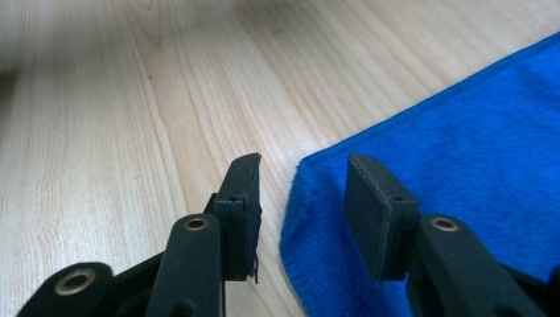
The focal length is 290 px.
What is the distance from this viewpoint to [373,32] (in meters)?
0.171

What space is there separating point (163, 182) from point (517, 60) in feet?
0.626

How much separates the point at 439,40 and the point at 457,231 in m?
0.139

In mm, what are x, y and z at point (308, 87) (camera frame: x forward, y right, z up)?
(156, 16, 39)

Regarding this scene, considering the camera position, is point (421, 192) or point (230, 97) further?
point (230, 97)

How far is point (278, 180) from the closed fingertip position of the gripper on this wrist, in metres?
0.022

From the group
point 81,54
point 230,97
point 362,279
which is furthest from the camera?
point 81,54

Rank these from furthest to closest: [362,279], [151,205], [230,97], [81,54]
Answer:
[81,54] → [230,97] → [151,205] → [362,279]

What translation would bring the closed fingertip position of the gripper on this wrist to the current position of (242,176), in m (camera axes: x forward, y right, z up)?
(-0.028, -0.020, 0.003)

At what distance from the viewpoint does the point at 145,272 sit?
0.209 feet

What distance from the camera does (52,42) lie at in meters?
0.196

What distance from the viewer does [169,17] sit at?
196 mm

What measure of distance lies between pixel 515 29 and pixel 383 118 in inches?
3.92

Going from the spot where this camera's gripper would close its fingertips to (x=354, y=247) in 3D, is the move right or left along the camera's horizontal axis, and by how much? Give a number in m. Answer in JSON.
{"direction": "right", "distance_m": 0.022}

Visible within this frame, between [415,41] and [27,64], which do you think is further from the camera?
[27,64]

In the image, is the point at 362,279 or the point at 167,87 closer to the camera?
the point at 362,279

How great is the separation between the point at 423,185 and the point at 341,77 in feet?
0.234

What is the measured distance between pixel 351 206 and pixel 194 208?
7.2cm

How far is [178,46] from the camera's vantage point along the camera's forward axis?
0.182m

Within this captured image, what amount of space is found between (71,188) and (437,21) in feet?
0.727

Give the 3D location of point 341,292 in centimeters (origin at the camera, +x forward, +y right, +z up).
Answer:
(10.8, 2.4, -5.0)

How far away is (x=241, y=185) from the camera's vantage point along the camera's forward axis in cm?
7.9

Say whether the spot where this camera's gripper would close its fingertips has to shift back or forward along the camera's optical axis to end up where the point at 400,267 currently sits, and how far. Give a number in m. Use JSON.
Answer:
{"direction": "back", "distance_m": 0.036}

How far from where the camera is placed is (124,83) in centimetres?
17.1

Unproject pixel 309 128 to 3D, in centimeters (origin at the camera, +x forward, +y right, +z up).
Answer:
(14.4, 1.6, 1.5)

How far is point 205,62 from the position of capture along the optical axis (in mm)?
173

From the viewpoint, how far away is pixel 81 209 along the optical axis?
135 mm
